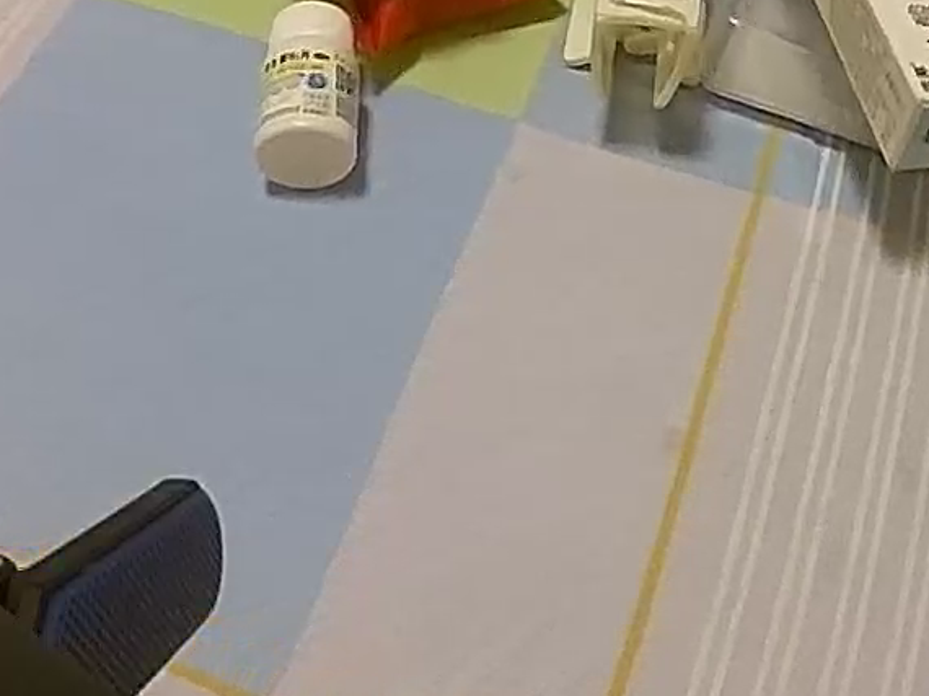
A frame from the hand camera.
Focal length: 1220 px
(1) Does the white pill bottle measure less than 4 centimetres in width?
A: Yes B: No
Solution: A: Yes
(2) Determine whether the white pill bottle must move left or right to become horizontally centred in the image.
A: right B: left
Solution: A: right
